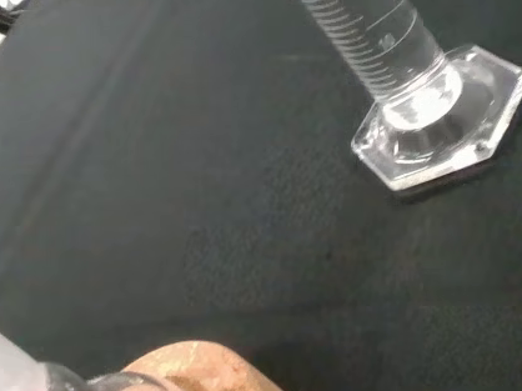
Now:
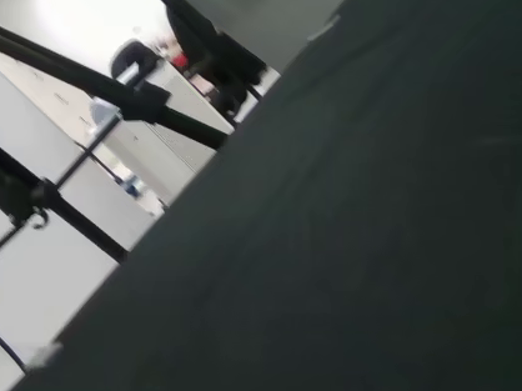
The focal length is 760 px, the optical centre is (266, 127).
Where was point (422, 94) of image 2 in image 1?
[225, 8]
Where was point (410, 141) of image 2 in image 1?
[221, 51]
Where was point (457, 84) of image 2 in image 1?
[255, 3]
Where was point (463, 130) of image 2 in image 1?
[266, 47]
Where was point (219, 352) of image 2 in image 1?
[73, 225]
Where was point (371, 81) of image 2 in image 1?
out of view
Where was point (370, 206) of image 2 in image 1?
[193, 106]
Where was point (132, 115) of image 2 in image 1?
out of view
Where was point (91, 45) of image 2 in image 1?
out of view
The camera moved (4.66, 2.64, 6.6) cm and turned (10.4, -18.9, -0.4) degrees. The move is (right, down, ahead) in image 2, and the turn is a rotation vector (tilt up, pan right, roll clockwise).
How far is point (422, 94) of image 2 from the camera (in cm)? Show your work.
Same point in image 1: (225, 8)
Lens distortion: small
Without the rotation = (225, 8) rotated by (-10.4, 18.9, 0.4) degrees = (481, 147)
Shift in x = 481 − 422 = 59 px
Pixels from centre = 481 − 266 = 215 px
Depth = (focal length × move right − pixels from centre × move ahead) / shift = (760 × 4.66 − 215 × 6.6) / 59 = (3541.6 − 1419) / 59 = 2122.6 / 59 = 36.0 cm
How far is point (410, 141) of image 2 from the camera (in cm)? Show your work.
Same point in image 1: (221, 51)
Lens distortion: small
Without the rotation = (221, 51) rotated by (-10.4, 18.9, 0.4) degrees = (478, 191)
Shift in x = 478 − 410 = 68 px
Pixels from centre = 478 − 266 = 212 px
Depth = (focal length × move right − pixels from centre × move ahead) / shift = (760 × 4.66 − 212 × 6.6) / 68 = (3541.6 − 1399.2) / 68 = 2142.4 / 68 = 31.5 cm
